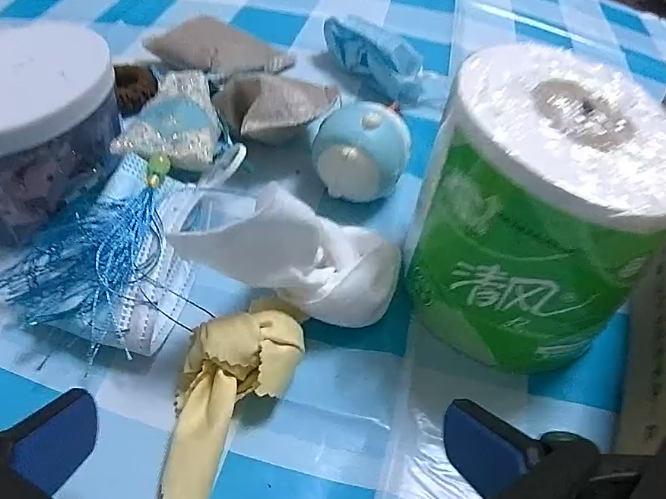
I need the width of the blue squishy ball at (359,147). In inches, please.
1.8 inches
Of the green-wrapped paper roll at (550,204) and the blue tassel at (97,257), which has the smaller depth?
the green-wrapped paper roll
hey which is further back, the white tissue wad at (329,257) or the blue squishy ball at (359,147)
the blue squishy ball
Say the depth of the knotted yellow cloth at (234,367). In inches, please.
7.7 inches
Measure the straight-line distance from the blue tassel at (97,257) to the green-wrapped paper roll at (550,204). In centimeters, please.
16.3 centimeters
